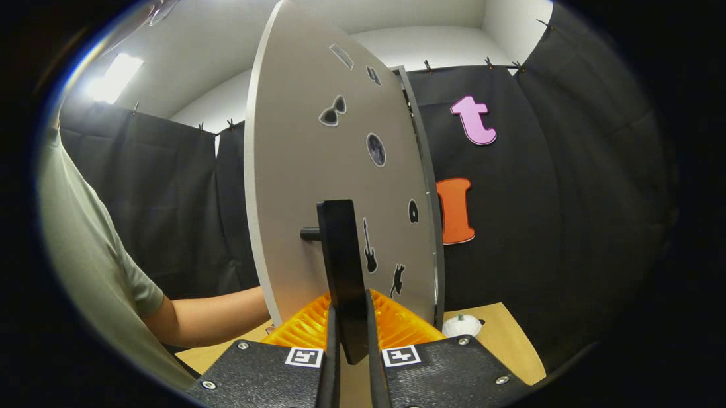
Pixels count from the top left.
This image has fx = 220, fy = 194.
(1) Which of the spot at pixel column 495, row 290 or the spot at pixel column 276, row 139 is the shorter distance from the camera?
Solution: the spot at pixel column 276, row 139
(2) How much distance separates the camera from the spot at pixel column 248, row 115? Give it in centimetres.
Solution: 11.0 centimeters
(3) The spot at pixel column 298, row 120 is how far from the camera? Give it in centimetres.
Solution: 14.0 centimeters
